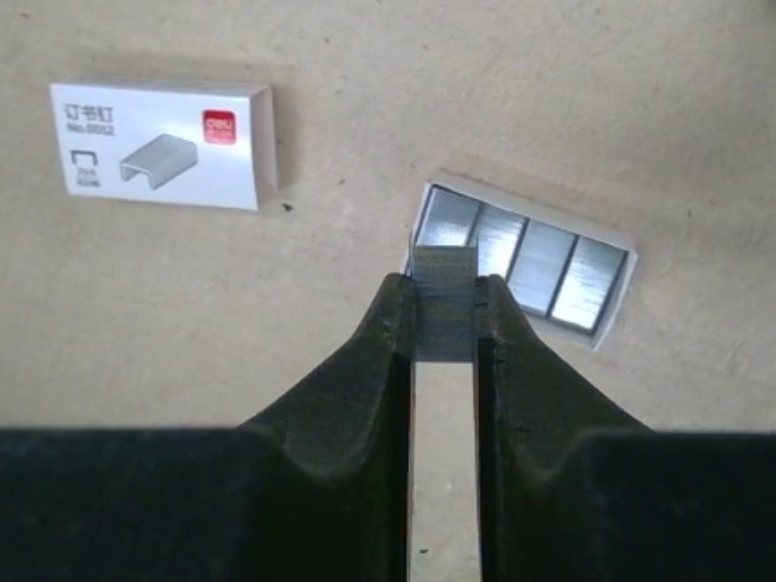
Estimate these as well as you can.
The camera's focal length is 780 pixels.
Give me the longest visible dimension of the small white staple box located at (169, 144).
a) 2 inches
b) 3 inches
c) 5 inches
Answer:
a
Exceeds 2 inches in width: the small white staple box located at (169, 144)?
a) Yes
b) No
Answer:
b
